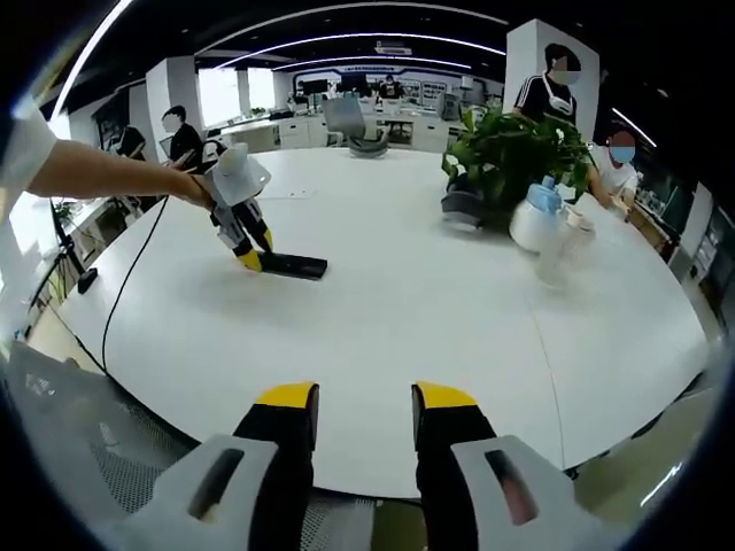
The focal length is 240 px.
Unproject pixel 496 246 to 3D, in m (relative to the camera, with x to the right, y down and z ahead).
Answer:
(0.273, -0.063, 0.450)

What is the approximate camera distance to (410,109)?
2684mm

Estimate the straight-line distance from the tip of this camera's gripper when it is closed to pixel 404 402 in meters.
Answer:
0.138

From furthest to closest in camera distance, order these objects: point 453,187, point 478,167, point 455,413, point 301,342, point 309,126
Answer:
1. point 309,126
2. point 453,187
3. point 478,167
4. point 301,342
5. point 455,413

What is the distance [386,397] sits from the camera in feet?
0.787

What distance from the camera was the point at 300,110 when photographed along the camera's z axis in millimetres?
2867

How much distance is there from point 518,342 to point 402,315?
0.175m

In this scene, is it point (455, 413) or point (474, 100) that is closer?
point (455, 413)

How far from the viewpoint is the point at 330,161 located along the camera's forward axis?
2.904 feet

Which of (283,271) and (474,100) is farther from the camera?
(474,100)

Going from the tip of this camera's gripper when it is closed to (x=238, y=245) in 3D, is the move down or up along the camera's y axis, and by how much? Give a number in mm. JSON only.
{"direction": "up", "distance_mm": 102}

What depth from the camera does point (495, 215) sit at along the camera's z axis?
1.511ft

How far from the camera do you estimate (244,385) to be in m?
0.242

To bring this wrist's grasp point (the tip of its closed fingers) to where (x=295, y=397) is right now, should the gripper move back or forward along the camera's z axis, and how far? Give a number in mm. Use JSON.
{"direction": "back", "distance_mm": 35}

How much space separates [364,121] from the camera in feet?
7.657

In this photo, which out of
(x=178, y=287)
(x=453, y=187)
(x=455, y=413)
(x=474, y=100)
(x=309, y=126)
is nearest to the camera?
(x=455, y=413)

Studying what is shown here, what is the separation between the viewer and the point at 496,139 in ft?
1.269

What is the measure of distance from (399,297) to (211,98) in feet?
17.911

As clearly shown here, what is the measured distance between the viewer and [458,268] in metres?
0.398

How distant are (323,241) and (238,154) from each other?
243mm

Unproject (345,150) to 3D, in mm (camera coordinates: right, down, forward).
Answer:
(-94, -581, 1014)

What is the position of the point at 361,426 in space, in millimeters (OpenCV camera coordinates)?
(-4, 155, 215)

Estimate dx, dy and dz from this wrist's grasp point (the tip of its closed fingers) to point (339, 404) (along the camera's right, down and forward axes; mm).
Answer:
(-39, 83, 106)

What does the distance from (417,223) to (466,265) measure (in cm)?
15.8

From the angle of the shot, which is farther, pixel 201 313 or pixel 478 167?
pixel 478 167

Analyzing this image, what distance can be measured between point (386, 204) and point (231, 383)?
0.499 metres

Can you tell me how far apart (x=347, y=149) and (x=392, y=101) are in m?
2.227
